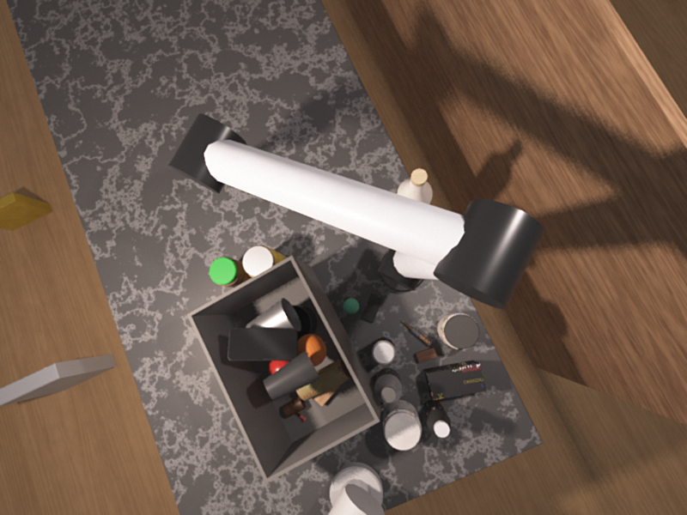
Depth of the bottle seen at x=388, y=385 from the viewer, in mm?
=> 841
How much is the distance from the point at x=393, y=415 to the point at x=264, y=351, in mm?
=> 320
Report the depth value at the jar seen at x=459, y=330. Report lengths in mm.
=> 895
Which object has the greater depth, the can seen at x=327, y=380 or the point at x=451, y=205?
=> point at x=451, y=205
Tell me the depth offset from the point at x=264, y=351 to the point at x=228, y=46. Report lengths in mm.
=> 322
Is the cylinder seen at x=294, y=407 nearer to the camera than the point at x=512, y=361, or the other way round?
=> cylinder seen at x=294, y=407
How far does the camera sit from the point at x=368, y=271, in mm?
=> 1042
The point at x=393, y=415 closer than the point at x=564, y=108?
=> No.
